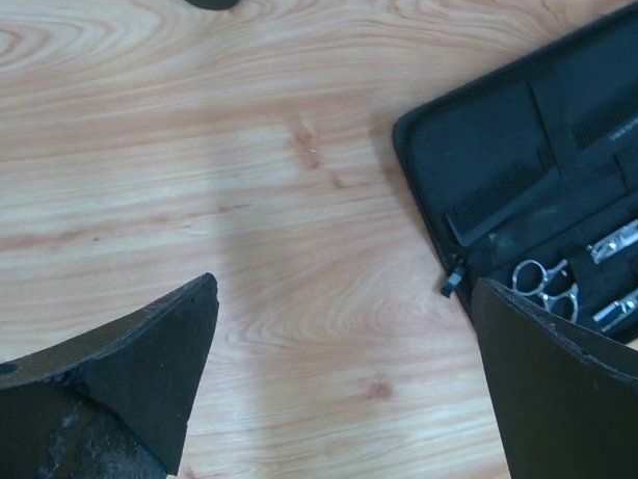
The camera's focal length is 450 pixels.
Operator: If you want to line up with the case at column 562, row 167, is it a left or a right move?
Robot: right
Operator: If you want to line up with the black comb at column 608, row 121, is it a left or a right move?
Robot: right
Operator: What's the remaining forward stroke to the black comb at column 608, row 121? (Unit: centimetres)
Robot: 17.7 cm
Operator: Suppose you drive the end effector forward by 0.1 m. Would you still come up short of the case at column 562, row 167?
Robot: yes
